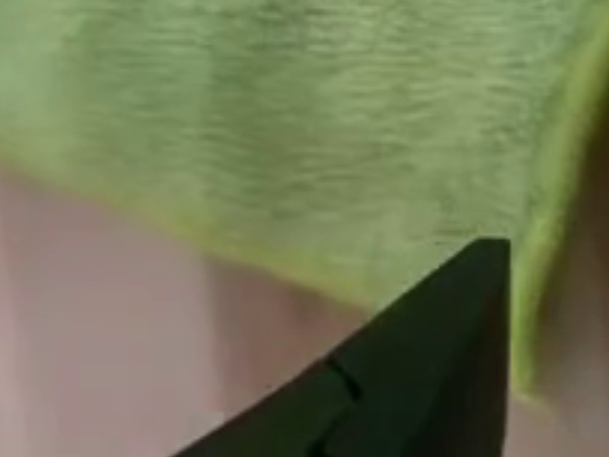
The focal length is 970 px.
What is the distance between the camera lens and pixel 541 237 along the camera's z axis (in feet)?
0.47

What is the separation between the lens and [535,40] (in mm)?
143

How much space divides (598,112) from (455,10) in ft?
0.09

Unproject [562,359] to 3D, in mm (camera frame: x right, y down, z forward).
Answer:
(39, 20, 145)

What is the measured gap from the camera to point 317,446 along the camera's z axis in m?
0.07

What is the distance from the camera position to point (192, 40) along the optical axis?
0.569 feet

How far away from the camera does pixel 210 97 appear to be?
0.566 ft

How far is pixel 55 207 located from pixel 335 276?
56 millimetres

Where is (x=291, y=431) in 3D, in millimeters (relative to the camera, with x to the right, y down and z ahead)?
(0, 13, 67)

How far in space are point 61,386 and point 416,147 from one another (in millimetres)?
80

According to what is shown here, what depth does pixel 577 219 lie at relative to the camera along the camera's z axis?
142 millimetres

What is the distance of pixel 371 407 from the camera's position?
0.227ft

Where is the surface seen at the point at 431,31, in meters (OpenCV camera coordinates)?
(0.020, -0.031, 0.152)

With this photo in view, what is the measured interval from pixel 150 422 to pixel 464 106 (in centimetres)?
7.9

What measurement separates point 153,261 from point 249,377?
1.05 inches

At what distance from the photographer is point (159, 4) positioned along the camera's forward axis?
176mm

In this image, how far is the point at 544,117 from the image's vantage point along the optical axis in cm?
14.3
